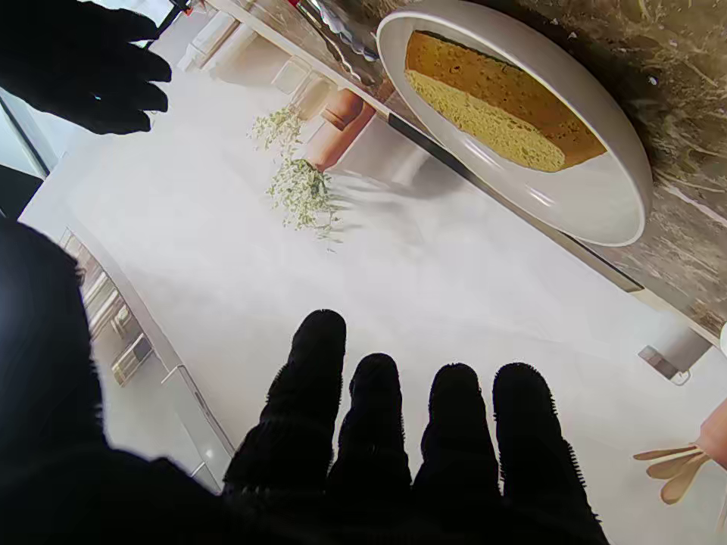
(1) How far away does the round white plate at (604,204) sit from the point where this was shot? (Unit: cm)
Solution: 31.7 centimetres.
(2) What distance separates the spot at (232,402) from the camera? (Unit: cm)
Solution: It's roughly 76.3 centimetres from the lens.
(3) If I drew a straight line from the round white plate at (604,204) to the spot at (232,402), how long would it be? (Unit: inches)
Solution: Looks like 26.9 inches.
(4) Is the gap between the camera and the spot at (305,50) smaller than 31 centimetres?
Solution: No.
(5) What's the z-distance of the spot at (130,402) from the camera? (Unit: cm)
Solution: Approximately 84.3 centimetres.
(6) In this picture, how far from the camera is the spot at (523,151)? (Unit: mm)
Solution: About 314 millimetres.
